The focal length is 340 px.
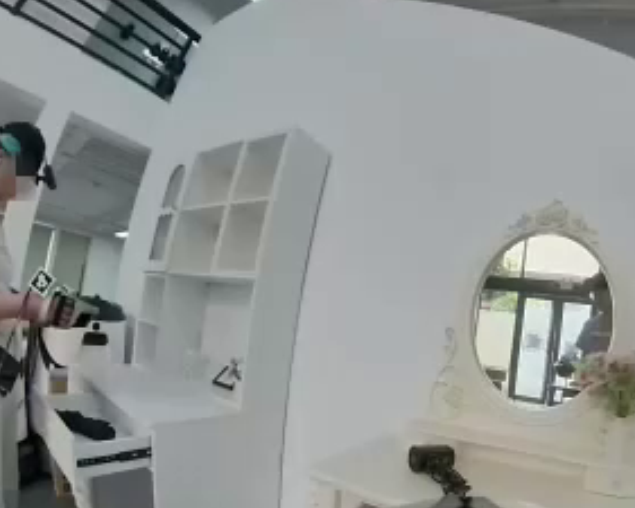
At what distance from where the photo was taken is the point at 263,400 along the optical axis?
1.298 metres

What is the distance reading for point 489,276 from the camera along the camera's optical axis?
3.287 ft

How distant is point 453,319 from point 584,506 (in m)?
0.689

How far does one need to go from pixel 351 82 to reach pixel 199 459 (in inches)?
67.06

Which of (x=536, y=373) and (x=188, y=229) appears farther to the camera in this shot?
(x=188, y=229)

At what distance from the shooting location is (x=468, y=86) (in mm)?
1283

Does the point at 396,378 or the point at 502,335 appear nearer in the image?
the point at 502,335

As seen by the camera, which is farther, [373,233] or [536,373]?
[373,233]

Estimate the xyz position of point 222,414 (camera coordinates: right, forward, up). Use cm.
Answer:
(-35.8, 116.0, -53.0)

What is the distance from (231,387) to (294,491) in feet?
1.728

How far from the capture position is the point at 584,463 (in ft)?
1.849

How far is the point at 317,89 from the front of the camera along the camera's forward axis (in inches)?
71.48

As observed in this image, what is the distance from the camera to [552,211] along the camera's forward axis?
89.7cm

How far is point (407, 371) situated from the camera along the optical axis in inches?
42.59

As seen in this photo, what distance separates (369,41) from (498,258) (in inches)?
54.02

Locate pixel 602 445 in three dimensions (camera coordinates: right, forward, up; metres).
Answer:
(0.753, 0.607, -0.516)

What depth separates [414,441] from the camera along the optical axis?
87.7cm

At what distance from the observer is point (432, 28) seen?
152.0 centimetres

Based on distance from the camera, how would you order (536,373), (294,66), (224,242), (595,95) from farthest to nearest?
(294,66) > (224,242) > (595,95) > (536,373)

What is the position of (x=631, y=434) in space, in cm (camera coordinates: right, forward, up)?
(78.7, 53.9, -45.1)

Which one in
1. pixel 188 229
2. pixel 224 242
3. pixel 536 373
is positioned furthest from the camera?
pixel 188 229

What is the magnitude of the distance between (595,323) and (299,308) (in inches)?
44.29

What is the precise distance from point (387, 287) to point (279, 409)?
671 millimetres
